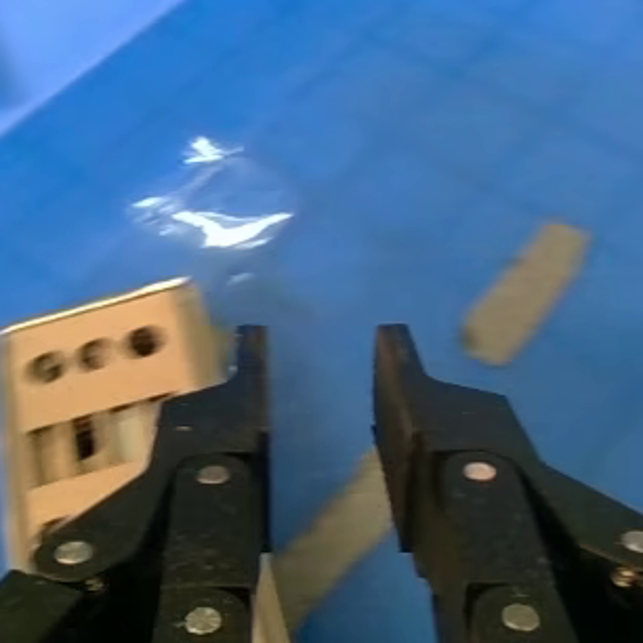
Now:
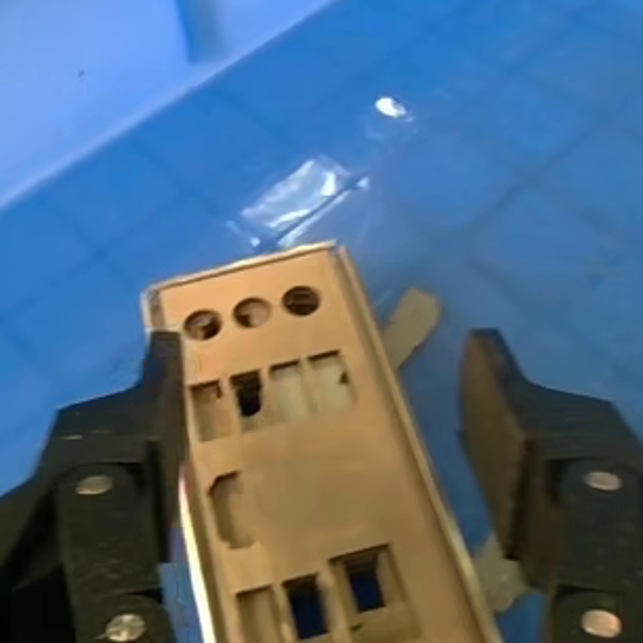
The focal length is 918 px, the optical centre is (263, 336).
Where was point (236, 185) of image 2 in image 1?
[42, 236]
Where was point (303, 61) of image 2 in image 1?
[106, 101]
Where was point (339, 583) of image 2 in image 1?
hidden
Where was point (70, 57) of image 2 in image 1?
out of view
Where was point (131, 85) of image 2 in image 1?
out of view
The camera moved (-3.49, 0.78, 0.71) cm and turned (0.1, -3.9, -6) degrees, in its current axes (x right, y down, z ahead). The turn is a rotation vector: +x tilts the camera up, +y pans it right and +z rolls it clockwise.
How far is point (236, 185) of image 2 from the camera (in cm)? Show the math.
Same point in image 1: (42, 236)
Lens distortion: small
Without the rotation = (42, 236) rotated by (-0.1, 3.9, 6) degrees = (118, 220)
Parallax in x = 118 - 236 = -118 px
Pixels from centre = 118 - 263 = -145 px
Depth = (focal length * move right - pixels from centre * move ahead) / parallax = (918 * (-3.49) - (-145) * 0.71) / (-118) = (-3203.82 - (-102.95)) / (-118) = -3100.87 / (-118) = 26.3 cm
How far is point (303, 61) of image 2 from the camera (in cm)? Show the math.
Same point in image 1: (106, 101)
Lens distortion: small
Without the rotation = (106, 101) rotated by (-0.1, 3.9, 6) degrees = (195, 93)
Parallax in x = 195 - 303 = -108 px
Pixels from centre = 195 - 263 = -68 px
Depth = (focal length * move right - pixels from centre * move ahead) / parallax = (918 * (-3.49) - (-68) * 0.71) / (-108) = (-3203.82 - (-48.28)) / (-108) = -3155.54 / (-108) = 29.2 cm
